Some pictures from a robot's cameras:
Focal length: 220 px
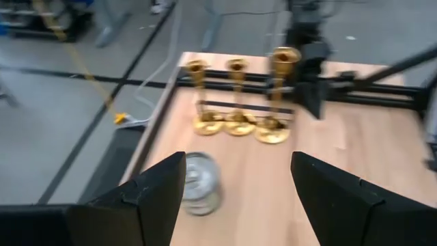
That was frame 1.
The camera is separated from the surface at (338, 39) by 2.30 meters.
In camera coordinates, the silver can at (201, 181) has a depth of 0.32 meters.
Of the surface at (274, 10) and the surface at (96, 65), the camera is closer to the surface at (96, 65).
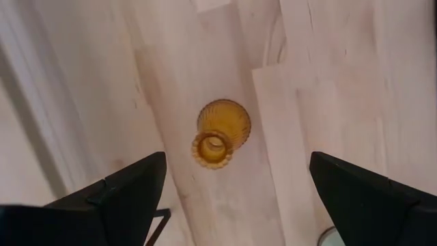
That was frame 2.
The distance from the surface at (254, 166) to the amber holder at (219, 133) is 0.12 meters.
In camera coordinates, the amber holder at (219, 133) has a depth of 0.20 meters.
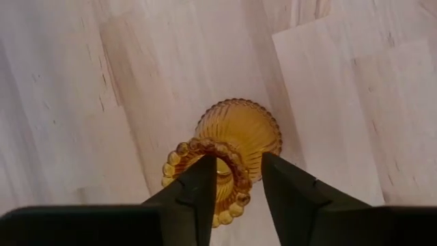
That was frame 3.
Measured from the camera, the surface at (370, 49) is 0.15 meters away.
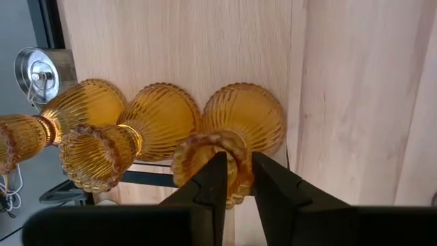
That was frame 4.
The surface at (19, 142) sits 0.13 meters from the camera.
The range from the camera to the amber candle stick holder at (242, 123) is 0.14 meters.
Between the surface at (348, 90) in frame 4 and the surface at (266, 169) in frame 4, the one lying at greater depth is the surface at (348, 90) in frame 4.
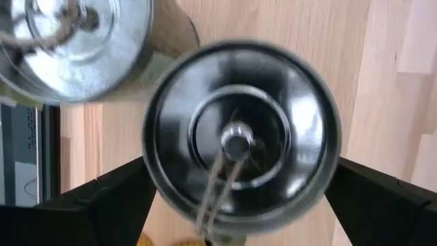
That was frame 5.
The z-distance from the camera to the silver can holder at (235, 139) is 0.08 meters.
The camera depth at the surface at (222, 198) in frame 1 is 0.39 meters.
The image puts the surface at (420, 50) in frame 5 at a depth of 0.29 meters.
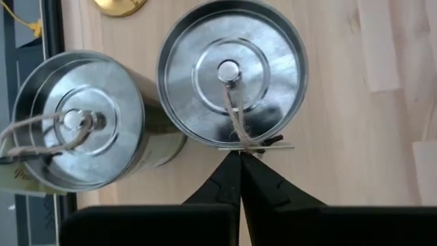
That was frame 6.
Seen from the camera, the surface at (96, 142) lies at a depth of 0.12 meters.
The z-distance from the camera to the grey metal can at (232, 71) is 0.12 meters.
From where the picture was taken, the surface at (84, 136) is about 0.12 meters away.
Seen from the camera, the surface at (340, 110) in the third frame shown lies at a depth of 0.16 meters.
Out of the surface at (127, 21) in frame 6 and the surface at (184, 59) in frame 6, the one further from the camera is the surface at (127, 21) in frame 6.
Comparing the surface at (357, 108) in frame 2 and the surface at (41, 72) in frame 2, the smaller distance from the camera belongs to the surface at (357, 108) in frame 2.
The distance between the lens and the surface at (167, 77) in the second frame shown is 0.28 meters.
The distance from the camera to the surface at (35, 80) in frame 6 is 0.13 meters.
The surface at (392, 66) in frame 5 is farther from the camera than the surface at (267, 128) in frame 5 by 0.21 meters.
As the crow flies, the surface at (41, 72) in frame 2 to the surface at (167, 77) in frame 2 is 0.18 meters.
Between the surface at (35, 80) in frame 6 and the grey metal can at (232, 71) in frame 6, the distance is 0.11 meters.
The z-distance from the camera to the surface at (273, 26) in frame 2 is 0.25 meters.
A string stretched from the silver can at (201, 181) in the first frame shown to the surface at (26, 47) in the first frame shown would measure 3.27 meters.
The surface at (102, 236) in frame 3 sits 0.04 meters from the camera.
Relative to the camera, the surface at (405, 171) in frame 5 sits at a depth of 0.31 meters.
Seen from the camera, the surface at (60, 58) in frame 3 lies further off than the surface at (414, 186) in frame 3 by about 0.05 meters.
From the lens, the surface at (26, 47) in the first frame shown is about 2.53 meters away.
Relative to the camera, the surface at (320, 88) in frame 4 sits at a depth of 0.30 meters.
